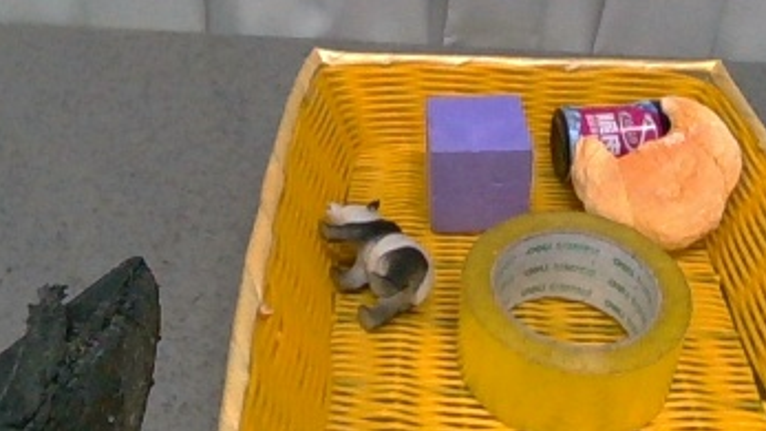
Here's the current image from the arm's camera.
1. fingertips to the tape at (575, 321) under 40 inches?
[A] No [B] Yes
B
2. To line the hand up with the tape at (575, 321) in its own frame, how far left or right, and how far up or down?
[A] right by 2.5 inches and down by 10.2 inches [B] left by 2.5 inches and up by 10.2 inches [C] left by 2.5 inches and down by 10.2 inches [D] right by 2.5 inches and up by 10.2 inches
A
